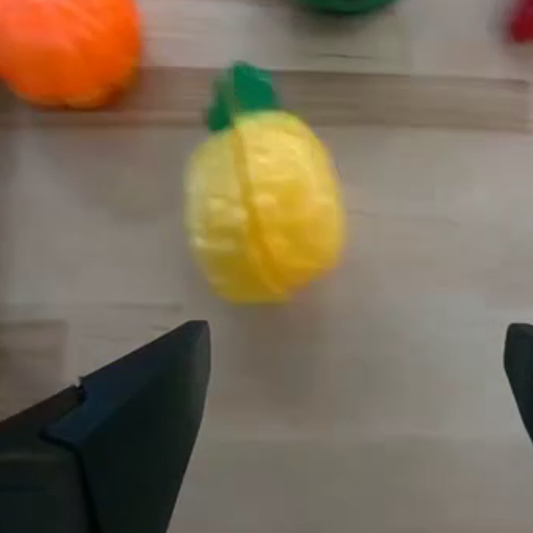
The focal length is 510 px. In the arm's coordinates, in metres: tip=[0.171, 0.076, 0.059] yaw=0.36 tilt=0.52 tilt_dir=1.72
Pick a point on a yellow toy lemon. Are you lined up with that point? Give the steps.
Yellow toy lemon: pixel (265, 208)
Spot straight below the gripper: (318, 340)
Error right in the picture ≈ -0.020 m
Error up in the picture ≈ 0.037 m
Picture right, in the arm's axes = (cos(yaw), sin(yaw)) = (cos(0.36), sin(0.36)) = (0.936, 0.352)
Picture up, in the arm's axes = (-sin(yaw), cos(yaw)) = (-0.352, 0.936)
Move = error right × picture right + error up × picture up = -0.020 × (0.936, 0.352) + 0.037 × (-0.352, 0.936) = (-0.032, 0.028) m
New position = tip + move = (0.171, 0.076) + (-0.032, 0.028) = (0.139, 0.104) m
Distance to move = √((-0.032)² + 0.028²) = 0.043 m
Lined up (within 0.02 m)? 0.043 ≥ 0.02, so no
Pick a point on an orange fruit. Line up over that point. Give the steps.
Orange fruit: pixel (54, 18)
Spot straight below the gripper: (318, 340)
Error right in the picture ≈ -0.084 m
Error up in the picture ≈ 0.096 m
Picture right, in the arm's axes = (cos(yaw), sin(yaw)) = (cos(0.36), sin(0.36)) = (0.936, 0.352)
Picture up, in the arm's axes = (-sin(yaw), cos(yaw)) = (-0.352, 0.936)
Move = error right × picture right + error up × picture up = -0.084 × (0.936, 0.352) + 0.096 × (-0.352, 0.936) = (-0.112, 0.060) m
New position = tip + move = (0.171, 0.076) + (-0.112, 0.060) = (0.059, 0.136) m
Distance to move = √((-0.112)² + 0.060²) = 0.127 m
Lined up before the move (within 0.02 m)? 0.127 ≥ 0.02, so no
